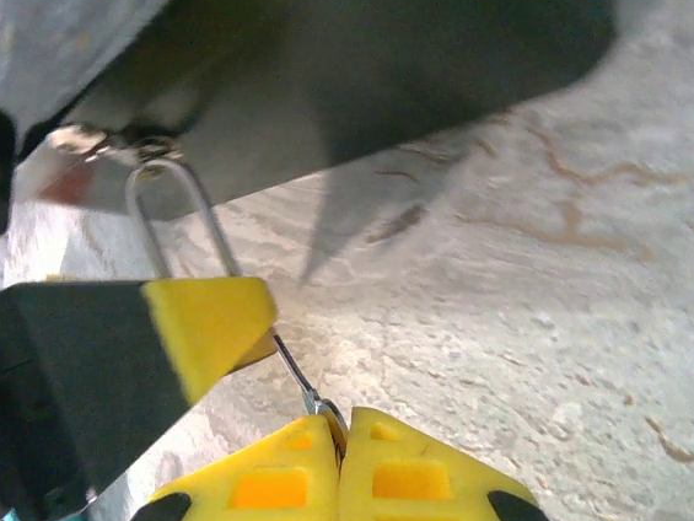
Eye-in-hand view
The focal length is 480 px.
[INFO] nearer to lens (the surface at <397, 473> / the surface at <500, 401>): The surface at <397, 473>.
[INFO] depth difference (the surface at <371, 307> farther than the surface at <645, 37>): 4.9 centimeters.
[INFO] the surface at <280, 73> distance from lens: 10.8 centimeters.
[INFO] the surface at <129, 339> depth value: 11.0 centimeters.
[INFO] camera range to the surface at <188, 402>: 11.5 centimeters.
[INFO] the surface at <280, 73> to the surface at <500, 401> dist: 9.5 centimeters.
